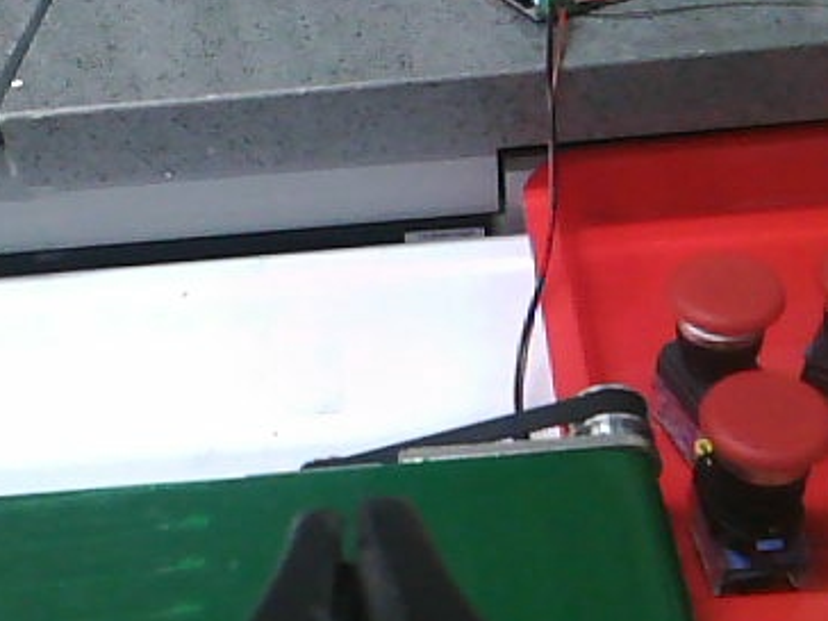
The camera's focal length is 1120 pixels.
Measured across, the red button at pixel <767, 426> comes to 35 mm.
